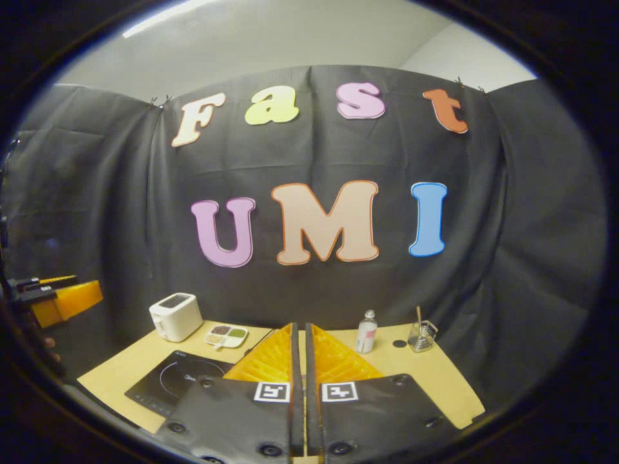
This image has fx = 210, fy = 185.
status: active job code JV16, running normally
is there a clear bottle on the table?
yes, there is
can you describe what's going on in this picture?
a gripper with orange fingers is pointed at a light wooden table with a white appliance, a flat black cooktop, a small tray and a few other items on it. behind the table hangs a black curtain decorated with big colorful letters. the view is rounded, like it's through a fisheye lens.
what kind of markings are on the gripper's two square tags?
they have blocky black and white patterns, like printed fiducial markers.
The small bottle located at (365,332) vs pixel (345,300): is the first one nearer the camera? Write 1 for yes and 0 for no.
1
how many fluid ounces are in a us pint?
16 fluid ounces
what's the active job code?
JV16
